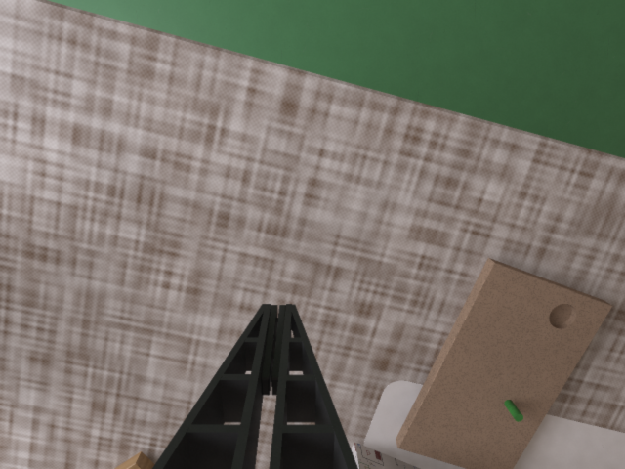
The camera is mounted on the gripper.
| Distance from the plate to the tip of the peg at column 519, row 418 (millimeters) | 16 |
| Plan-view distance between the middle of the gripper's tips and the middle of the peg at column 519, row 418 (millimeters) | 214 |
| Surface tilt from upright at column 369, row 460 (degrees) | 0 |
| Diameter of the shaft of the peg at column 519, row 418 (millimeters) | 6 |
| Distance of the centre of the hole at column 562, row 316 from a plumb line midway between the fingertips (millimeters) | 204 |
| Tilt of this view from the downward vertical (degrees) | 16 |
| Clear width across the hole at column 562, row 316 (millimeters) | 19 |
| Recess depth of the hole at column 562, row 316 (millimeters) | 5 |
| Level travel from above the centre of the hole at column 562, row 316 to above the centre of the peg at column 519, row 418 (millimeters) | 77 |
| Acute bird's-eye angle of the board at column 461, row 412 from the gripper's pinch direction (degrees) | 70 |
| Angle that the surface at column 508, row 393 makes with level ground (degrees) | 0 |
